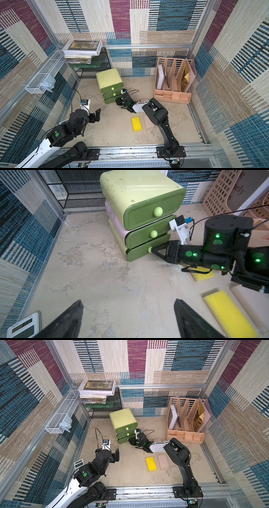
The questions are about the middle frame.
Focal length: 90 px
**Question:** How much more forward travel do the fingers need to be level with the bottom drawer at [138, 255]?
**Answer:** 26.7 cm

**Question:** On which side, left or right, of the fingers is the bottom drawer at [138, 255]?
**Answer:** Right

